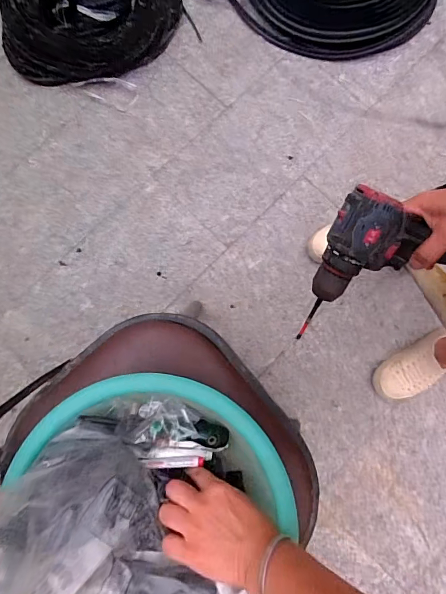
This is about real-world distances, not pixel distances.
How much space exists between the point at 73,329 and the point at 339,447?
2.420 feet

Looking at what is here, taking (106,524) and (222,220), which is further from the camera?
(222,220)

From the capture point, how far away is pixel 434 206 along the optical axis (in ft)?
1.334

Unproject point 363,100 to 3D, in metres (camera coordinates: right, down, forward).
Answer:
(0.414, -0.582, 1.064)

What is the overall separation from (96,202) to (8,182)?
0.263 m

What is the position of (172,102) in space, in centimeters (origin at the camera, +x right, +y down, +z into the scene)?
(-14.8, -57.3, 106.6)

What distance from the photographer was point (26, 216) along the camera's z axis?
104.0cm

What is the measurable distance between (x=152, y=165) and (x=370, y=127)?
0.639 metres

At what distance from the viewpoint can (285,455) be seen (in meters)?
0.545

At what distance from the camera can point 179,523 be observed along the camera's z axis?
16.16 inches

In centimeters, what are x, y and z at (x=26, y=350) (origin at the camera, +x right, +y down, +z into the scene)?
(-50.8, 13.3, 99.6)

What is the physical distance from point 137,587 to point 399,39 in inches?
55.14

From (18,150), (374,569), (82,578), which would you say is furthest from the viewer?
(18,150)

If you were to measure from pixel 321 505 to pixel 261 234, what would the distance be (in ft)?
2.253

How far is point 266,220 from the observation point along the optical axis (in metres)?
1.021

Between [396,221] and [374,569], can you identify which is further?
[374,569]

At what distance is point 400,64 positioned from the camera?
107.7cm

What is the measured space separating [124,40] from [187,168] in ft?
1.265

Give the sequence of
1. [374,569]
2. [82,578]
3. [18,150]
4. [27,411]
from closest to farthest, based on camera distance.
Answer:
[82,578] → [27,411] → [374,569] → [18,150]

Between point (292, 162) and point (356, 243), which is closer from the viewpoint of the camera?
point (356, 243)

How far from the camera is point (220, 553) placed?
1.280 ft

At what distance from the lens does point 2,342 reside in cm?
100.4

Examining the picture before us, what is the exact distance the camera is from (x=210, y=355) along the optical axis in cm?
55.7
